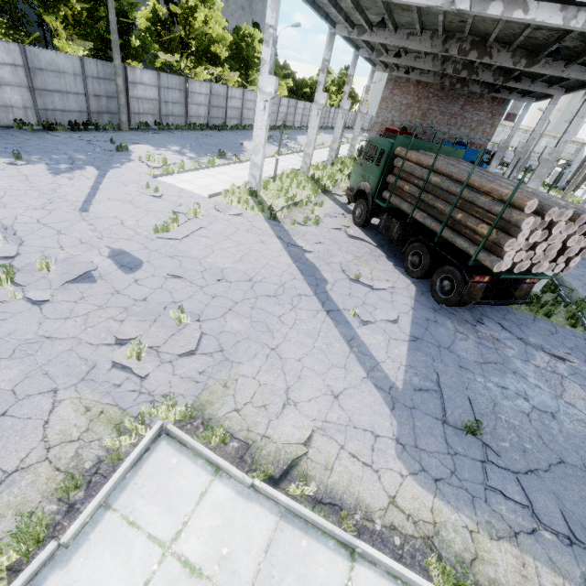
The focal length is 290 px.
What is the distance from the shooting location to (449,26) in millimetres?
13664

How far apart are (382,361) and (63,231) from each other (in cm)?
930

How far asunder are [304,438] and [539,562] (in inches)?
138

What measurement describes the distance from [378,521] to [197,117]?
31798 mm

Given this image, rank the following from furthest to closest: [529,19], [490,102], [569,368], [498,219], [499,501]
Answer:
[490,102], [529,19], [569,368], [498,219], [499,501]

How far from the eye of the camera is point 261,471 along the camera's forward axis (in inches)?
155

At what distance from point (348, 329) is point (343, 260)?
3804 mm

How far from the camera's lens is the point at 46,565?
3.04 m

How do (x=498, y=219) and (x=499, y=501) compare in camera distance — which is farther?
(x=498, y=219)

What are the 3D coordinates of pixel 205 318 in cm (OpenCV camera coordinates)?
(-196, 57, 658)

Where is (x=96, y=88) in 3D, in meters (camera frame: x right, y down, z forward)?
(-12.41, -12.93, 18.52)

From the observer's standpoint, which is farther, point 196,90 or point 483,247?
point 196,90

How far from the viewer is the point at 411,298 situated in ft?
30.1

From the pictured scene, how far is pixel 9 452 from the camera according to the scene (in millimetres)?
3779

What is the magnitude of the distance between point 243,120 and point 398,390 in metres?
36.1

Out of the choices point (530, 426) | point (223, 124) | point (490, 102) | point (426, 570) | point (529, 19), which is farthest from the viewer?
point (223, 124)

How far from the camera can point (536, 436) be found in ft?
18.8

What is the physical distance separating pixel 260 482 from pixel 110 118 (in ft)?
81.5

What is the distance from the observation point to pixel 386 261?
11164 mm

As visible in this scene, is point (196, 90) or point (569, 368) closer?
point (569, 368)

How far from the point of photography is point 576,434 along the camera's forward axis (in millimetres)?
5973

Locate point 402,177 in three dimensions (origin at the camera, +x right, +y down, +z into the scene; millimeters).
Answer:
(3977, -4209, 10648)

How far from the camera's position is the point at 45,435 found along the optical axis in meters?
4.02
